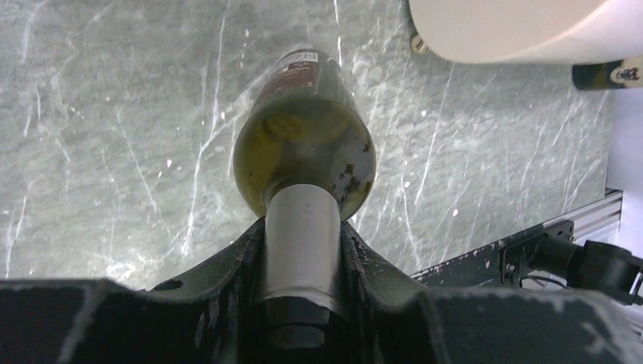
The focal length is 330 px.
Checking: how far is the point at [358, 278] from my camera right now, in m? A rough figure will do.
~0.08 meters.
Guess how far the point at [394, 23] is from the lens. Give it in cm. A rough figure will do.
~38 centimeters.
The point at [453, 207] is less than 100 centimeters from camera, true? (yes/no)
Yes.
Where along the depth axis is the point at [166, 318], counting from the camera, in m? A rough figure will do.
~0.04 meters.
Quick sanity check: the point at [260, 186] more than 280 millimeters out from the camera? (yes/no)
No.
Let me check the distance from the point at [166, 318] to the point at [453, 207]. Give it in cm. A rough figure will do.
~49 centimeters.
